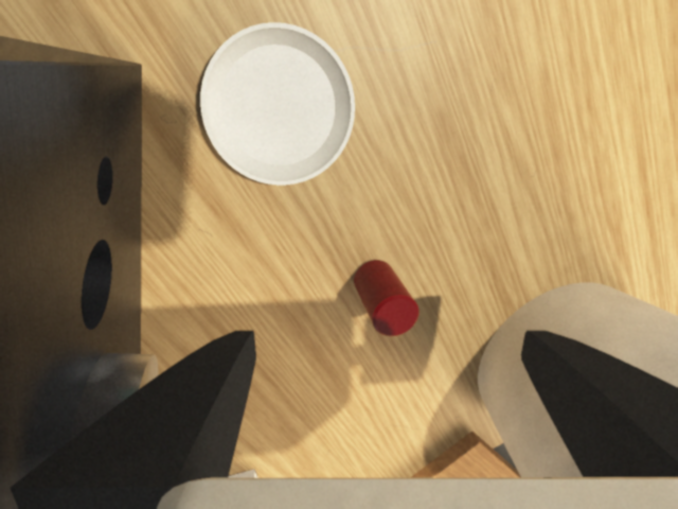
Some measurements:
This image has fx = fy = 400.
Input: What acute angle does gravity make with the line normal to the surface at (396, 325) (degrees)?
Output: 0 degrees.
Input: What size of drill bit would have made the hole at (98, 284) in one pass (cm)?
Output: 2.5 cm.
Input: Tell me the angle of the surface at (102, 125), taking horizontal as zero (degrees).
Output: 90 degrees.
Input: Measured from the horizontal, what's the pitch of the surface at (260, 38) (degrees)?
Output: 53 degrees.
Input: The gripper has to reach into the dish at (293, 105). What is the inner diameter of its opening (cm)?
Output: 5.1 cm.
